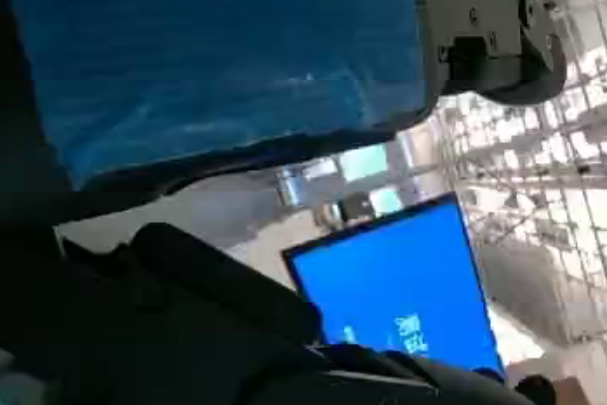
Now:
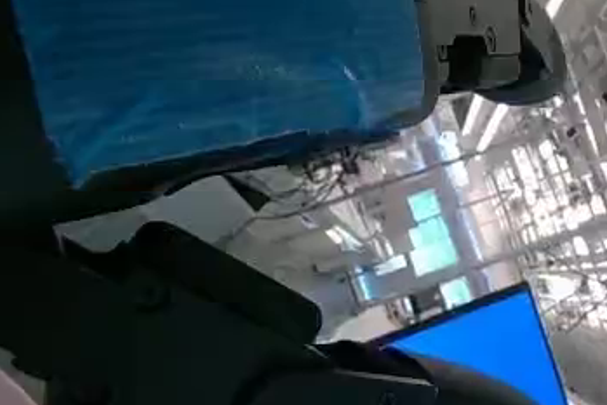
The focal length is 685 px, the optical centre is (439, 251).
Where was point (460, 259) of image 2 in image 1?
[390, 167]
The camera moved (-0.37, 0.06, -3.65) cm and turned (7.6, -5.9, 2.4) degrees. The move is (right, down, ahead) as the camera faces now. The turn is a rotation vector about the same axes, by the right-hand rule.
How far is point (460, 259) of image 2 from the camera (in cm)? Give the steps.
Match in image 1: (390, 167)
Lens distortion: small
Without the rotation = (390, 167) rotated by (-7.6, 5.9, -2.4) degrees = (459, 259)
Shift in x = 459 - 460 = -1 px, too small to triangulate
Depth by eye ~ 585.2 cm
